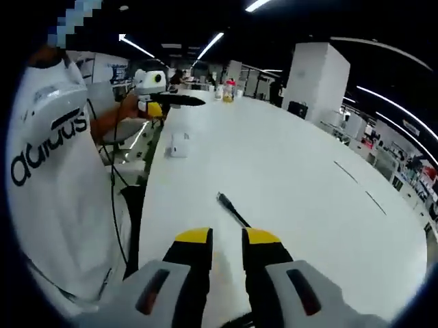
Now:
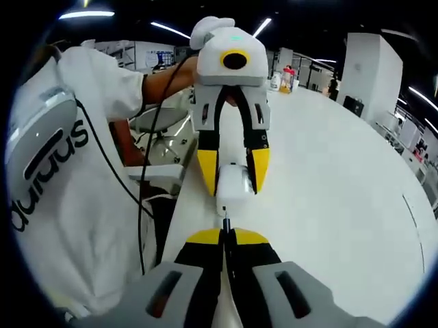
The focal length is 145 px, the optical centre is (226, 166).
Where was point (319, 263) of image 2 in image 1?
[249, 185]
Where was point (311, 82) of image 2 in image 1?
[259, 91]
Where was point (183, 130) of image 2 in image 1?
[137, 143]
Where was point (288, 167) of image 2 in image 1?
[222, 143]
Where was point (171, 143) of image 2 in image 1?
[127, 156]
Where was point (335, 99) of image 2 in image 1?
[279, 105]
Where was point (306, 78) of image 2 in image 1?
[254, 88]
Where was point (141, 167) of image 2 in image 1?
[109, 166]
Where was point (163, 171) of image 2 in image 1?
[129, 166]
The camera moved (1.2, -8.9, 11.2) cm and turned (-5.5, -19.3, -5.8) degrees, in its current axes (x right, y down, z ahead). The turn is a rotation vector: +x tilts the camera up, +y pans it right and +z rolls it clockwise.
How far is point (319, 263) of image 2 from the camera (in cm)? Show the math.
Same point in image 1: (249, 185)
Lens distortion: too large to triangulate
Depth ≈ 10.6 cm
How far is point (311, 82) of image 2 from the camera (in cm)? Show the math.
Same point in image 1: (259, 91)
Lens distortion: too large to triangulate
Depth ≈ 481.3 cm
